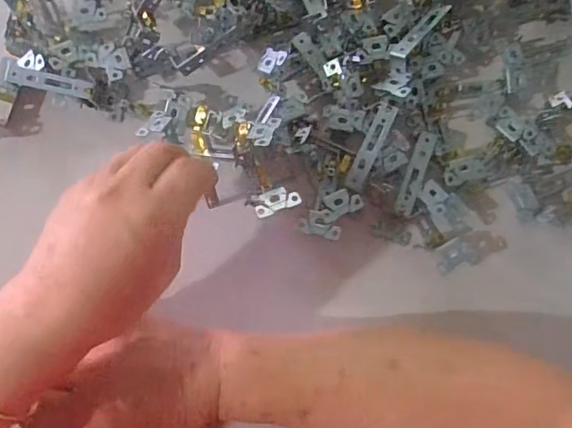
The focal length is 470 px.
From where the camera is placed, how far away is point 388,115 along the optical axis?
1.156ft

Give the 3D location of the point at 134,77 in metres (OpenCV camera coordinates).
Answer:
(-0.127, -0.115, 0.392)

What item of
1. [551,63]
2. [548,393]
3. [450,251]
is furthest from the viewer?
[551,63]

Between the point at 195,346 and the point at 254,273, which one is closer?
the point at 195,346

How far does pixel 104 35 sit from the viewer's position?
394 millimetres

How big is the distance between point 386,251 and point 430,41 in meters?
0.172

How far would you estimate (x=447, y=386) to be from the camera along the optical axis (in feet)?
0.989

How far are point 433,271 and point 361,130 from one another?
0.121 meters

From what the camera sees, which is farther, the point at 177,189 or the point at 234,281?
the point at 234,281

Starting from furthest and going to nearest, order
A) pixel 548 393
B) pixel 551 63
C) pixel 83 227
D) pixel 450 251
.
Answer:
1. pixel 551 63
2. pixel 450 251
3. pixel 548 393
4. pixel 83 227

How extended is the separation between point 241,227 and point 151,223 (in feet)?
0.496

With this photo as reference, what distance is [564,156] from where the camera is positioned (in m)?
0.384

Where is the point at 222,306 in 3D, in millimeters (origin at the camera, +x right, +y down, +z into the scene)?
(-49, 70, 363)

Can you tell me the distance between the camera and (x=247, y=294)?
369 mm

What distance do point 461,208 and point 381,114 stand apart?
95mm

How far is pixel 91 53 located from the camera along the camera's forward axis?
372 millimetres

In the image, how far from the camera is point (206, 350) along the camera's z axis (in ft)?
1.073

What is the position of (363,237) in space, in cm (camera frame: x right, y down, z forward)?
(6.2, 1.8, 38.0)

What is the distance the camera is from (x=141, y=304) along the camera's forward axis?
262 millimetres

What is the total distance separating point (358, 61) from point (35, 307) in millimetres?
276

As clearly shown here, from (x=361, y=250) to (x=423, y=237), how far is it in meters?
0.050

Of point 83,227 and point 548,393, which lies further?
point 548,393

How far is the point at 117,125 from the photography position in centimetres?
39.0
